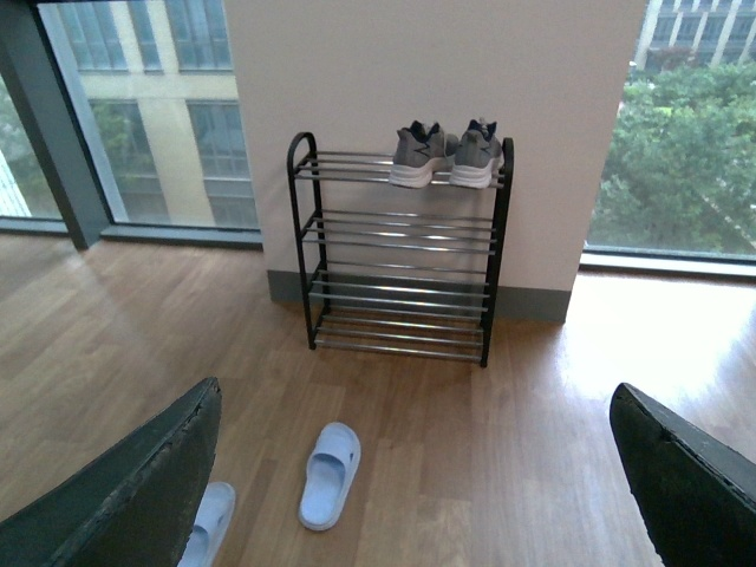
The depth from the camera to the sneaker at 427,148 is ninety-two centimetres.
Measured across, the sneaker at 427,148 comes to eleven centimetres.
